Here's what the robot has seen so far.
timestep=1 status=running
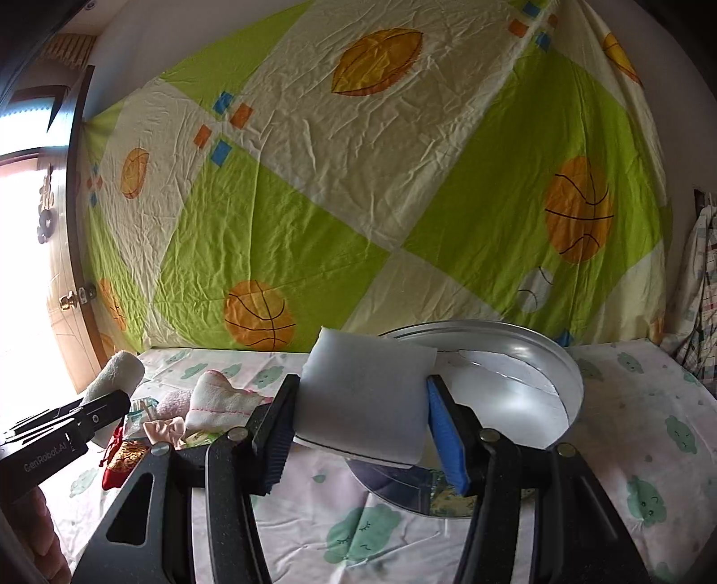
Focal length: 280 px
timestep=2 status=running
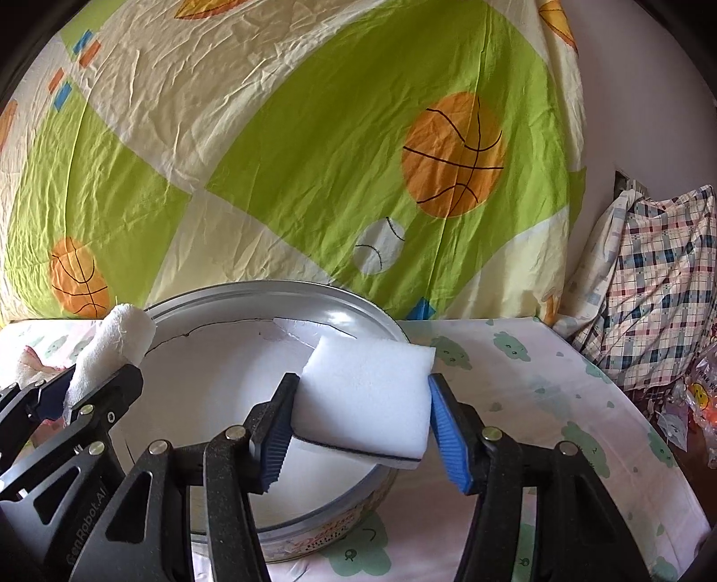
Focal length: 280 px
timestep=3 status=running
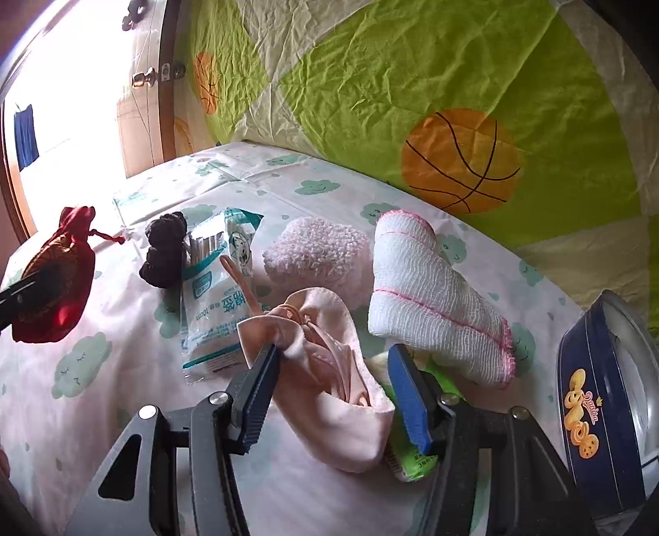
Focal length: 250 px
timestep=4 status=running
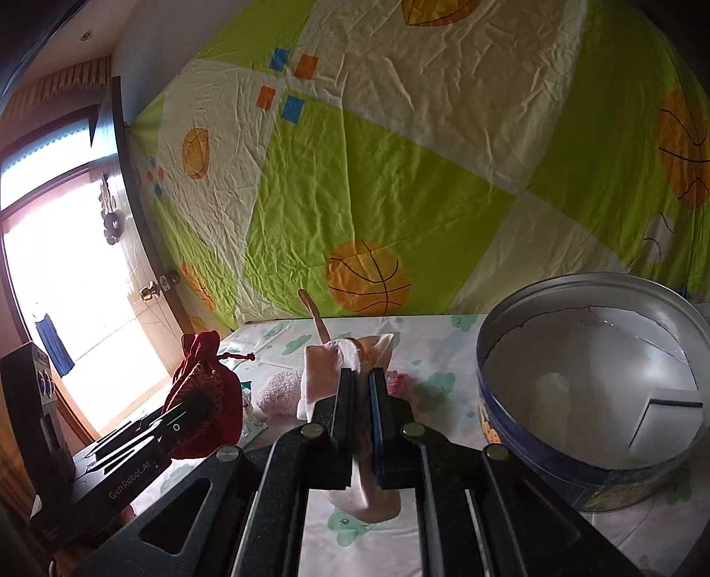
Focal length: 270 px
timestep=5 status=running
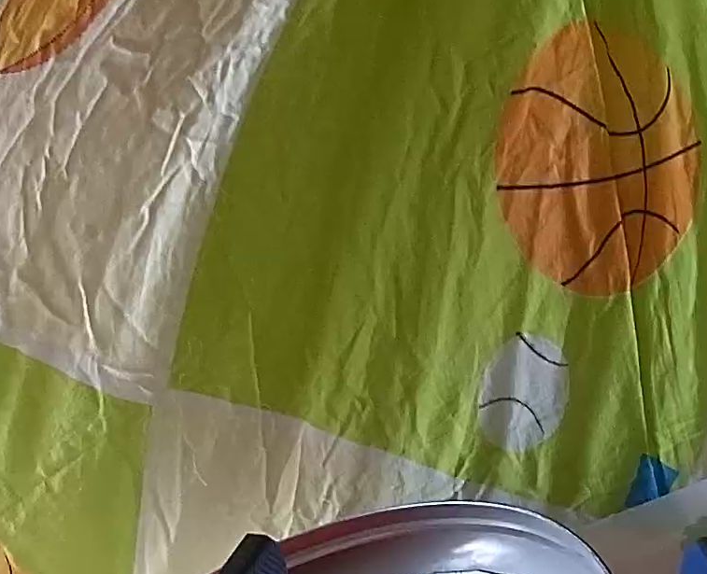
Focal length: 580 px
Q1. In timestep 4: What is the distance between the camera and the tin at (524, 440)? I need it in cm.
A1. I'd say 13.0 cm.

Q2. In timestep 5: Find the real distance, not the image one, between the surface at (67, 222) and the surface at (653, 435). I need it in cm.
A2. Best guess: 39.0 cm.

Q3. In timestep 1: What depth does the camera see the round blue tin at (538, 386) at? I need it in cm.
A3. The depth is 28.1 cm.

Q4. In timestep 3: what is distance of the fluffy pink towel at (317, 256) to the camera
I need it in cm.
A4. That's 16.2 cm.

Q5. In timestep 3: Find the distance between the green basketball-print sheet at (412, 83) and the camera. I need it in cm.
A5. It's 21.3 cm away.

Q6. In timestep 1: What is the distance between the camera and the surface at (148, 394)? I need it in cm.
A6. Close to 37.4 cm.

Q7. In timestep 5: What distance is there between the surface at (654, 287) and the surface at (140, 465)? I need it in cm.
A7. approx 34.0 cm

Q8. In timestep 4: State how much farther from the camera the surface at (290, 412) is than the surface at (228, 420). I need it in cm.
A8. 12.7 cm.

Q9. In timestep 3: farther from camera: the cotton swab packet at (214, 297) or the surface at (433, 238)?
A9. It would be the surface at (433, 238).

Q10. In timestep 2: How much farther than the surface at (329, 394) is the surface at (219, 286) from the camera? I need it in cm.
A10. by 17.2 cm

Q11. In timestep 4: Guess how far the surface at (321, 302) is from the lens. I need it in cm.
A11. I'd estimate 50.5 cm.

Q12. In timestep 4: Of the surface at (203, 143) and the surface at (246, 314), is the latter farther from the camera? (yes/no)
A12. Yes.

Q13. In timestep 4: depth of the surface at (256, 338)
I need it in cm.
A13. 60.2 cm, roughly.

